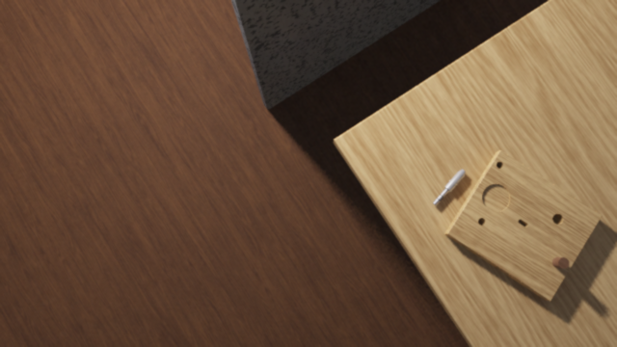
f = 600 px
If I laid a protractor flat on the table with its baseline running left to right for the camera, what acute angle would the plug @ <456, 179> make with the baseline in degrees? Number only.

48

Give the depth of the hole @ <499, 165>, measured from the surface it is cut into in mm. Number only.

19

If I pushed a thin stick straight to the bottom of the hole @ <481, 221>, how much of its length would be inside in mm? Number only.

17

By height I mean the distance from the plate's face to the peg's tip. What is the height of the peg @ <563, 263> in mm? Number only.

21

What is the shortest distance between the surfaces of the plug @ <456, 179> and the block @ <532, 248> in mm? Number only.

21

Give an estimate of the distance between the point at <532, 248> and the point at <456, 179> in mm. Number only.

143

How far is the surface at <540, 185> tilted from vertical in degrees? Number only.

90

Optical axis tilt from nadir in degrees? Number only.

7

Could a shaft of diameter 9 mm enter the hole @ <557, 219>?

Yes

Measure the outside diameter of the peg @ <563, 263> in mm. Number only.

15

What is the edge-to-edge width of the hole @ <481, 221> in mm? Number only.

11

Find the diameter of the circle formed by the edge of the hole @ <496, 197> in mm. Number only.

41

